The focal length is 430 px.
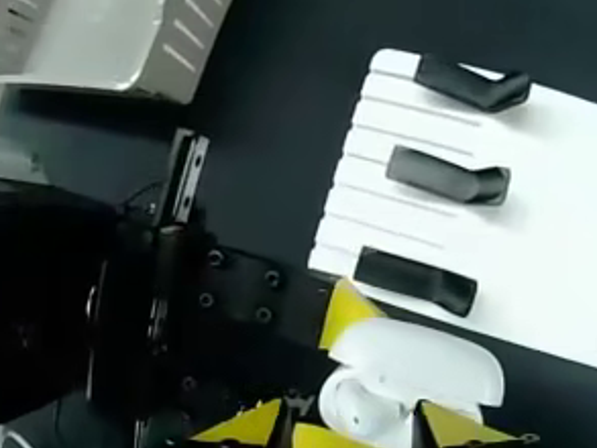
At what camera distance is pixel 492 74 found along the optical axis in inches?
9.75

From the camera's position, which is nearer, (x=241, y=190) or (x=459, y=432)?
(x=459, y=432)

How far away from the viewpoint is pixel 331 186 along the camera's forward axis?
0.282m

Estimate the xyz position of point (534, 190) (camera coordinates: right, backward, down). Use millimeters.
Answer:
(139, -227, -21)

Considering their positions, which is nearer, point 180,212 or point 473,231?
point 180,212

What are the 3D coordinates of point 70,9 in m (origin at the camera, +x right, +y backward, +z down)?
(-0.288, -0.428, -0.263)

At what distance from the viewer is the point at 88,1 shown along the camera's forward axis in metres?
0.414

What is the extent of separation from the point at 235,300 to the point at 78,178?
0.316m

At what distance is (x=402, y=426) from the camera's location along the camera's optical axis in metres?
0.113

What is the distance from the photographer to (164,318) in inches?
5.59

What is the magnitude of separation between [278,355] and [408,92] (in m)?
0.195

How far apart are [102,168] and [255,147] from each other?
0.160 m

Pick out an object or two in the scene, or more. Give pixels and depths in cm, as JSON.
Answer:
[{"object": "case", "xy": [406, 375], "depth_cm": 10.6}]

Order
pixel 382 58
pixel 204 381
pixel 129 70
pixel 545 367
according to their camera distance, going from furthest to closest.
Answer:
pixel 129 70
pixel 382 58
pixel 545 367
pixel 204 381

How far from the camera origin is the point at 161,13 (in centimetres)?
25.5

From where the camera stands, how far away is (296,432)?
0.421 feet

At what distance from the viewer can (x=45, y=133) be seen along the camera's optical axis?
40.9cm

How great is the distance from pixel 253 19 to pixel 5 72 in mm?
356
